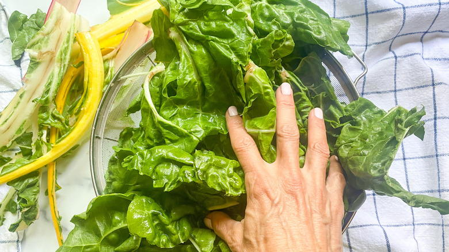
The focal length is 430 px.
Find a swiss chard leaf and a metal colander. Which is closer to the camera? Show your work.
Swiss chard leaf: pixel (260, 110), depth ≈ 36.0 cm
Metal colander: pixel (132, 88), depth ≈ 46.1 cm
Depths: 36.0 < 46.1
Closer to the camera: swiss chard leaf
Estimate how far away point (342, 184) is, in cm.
37.4
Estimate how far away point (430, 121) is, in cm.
48.1
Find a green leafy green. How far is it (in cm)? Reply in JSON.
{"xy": [381, 149], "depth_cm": 35.4}
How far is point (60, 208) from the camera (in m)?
0.480
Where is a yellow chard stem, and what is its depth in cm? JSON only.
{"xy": [53, 191], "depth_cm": 46.4}
